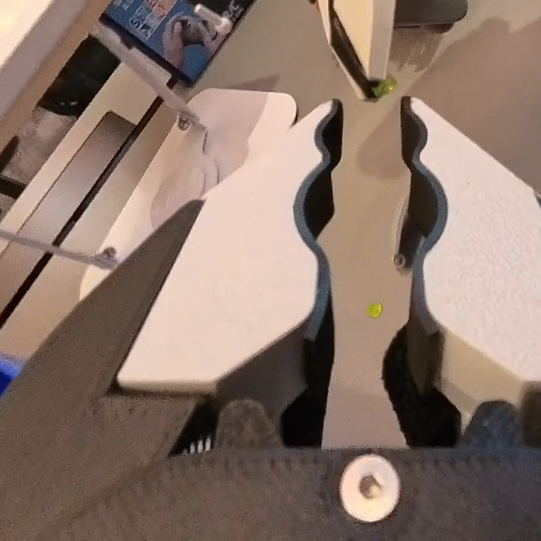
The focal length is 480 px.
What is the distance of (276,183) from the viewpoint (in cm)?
9.9

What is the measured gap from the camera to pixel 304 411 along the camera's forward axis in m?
0.284

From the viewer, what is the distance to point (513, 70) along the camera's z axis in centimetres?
25.6

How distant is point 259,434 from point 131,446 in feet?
0.049

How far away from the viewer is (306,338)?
0.074 meters

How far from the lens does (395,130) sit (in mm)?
305

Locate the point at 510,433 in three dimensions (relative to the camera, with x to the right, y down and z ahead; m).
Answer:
(0.029, 0.019, 0.058)

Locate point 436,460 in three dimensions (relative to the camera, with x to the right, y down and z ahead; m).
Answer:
(0.018, 0.020, 0.055)

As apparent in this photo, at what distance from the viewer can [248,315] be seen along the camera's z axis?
0.077 m

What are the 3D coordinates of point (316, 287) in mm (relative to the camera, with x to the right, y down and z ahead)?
(8, 2, 79)

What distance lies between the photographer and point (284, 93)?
39.5 cm

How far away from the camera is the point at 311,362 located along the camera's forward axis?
78mm

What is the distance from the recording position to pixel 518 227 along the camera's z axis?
80 millimetres
